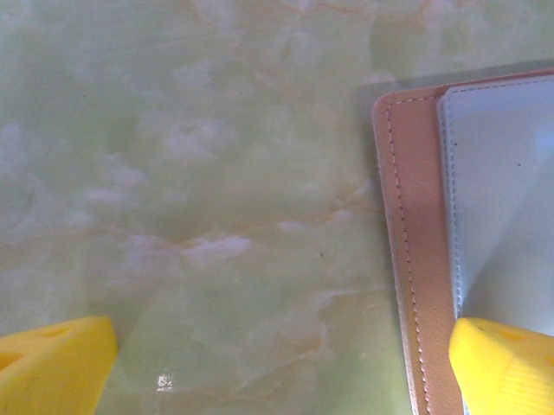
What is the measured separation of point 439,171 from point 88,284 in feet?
0.33

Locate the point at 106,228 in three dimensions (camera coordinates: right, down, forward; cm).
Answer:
(-4.8, 0.6, 9.4)

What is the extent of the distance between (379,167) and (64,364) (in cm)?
9.1

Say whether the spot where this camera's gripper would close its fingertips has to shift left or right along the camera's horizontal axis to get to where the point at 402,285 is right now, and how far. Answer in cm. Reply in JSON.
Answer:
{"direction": "right", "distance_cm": 3.4}

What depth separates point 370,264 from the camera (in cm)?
9.7

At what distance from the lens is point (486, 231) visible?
0.09 meters

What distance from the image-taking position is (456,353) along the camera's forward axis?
0.298 feet

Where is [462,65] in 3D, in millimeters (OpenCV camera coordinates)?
(54, -41, 97)

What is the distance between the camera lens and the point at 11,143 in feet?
0.30

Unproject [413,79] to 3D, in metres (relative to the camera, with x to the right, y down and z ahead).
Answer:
(0.039, -0.037, 0.097)

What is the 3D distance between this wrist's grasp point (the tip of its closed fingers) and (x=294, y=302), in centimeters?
0.5

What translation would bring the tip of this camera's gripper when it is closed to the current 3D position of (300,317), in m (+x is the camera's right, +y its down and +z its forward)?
(0.006, 0.002, 0.002)

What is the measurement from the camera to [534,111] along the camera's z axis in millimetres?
88

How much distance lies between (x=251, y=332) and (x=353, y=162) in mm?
56

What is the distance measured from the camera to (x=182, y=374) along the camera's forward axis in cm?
9.6

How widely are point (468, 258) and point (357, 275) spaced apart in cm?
3.0

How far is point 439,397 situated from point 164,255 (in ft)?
0.29

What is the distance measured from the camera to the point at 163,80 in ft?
0.31

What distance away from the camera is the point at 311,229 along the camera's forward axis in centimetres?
9.6

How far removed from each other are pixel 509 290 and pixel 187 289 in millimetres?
90

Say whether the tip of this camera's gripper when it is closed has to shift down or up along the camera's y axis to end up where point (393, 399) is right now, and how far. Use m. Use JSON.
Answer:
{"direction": "down", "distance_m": 0.026}

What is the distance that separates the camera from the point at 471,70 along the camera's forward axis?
0.10m
